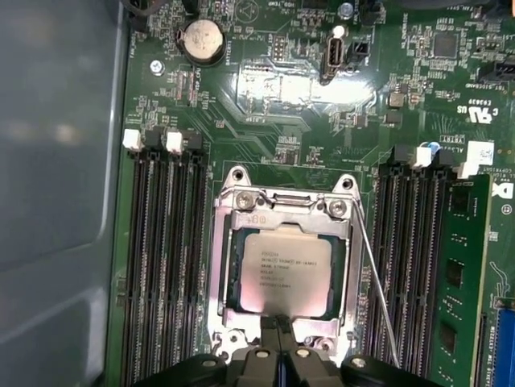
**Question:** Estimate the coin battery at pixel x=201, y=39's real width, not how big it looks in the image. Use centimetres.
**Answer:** Approx. 2 cm

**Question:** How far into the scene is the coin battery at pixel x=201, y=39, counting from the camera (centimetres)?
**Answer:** Approx. 16 cm

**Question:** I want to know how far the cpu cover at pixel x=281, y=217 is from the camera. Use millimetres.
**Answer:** Approx. 157 mm

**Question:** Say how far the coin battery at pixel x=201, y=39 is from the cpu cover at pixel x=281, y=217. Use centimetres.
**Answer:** Approx. 10 cm

